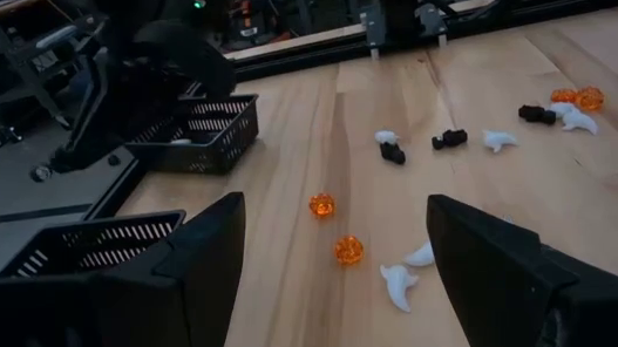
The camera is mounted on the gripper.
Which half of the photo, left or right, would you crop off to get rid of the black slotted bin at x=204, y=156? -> left
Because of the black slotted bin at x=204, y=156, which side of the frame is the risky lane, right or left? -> left
